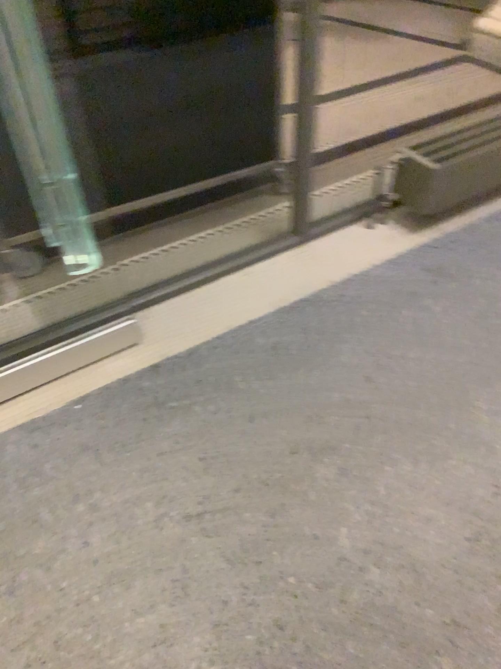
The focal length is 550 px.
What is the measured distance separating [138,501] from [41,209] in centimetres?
120

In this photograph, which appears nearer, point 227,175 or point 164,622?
point 164,622

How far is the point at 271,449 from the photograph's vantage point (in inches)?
61.2

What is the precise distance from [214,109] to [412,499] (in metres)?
1.53

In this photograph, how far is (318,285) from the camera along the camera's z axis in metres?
2.06

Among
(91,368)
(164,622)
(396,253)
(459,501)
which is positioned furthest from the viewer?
(396,253)

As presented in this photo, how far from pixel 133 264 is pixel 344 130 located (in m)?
1.49

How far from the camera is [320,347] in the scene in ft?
5.98

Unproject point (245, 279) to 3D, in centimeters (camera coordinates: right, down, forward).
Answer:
(-2, -18, 210)

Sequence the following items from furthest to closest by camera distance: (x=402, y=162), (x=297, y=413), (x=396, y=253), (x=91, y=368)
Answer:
(x=402, y=162) → (x=396, y=253) → (x=91, y=368) → (x=297, y=413)

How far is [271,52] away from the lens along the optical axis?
6.74ft

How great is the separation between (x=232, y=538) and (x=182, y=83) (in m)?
1.53

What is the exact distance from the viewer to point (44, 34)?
65.6 inches

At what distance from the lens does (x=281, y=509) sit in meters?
1.43

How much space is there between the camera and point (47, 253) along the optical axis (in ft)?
7.50

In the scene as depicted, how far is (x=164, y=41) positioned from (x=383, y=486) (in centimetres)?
156

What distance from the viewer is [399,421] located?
63.1 inches

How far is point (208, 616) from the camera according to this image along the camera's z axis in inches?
49.1

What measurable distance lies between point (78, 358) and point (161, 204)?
3.16ft

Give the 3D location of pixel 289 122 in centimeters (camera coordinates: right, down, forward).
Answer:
(17, -84, 227)

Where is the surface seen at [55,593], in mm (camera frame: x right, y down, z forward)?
(-457, 623, 1295)

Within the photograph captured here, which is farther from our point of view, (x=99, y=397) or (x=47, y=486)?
(x=99, y=397)

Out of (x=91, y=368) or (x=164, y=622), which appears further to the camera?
(x=91, y=368)
